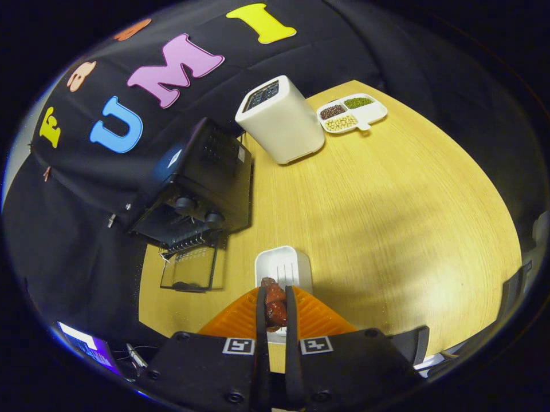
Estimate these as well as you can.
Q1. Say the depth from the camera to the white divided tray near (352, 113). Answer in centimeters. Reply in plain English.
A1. The depth of the white divided tray near (352, 113) is 35.0 centimeters.

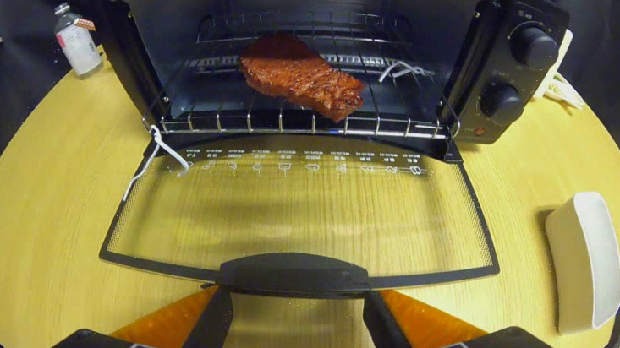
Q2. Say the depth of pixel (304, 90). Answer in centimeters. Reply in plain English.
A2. The depth of pixel (304, 90) is 16.8 centimeters.

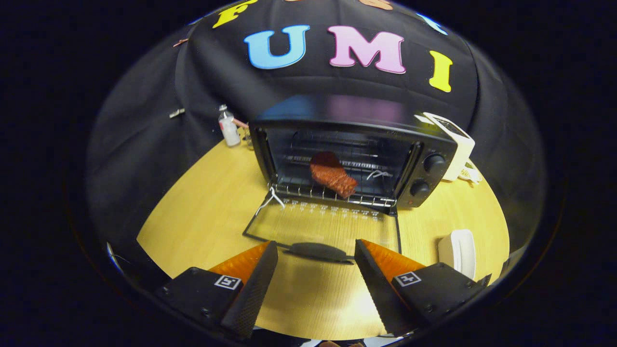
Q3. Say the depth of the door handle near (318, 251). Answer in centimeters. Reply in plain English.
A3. The depth of the door handle near (318, 251) is 20.7 centimeters.

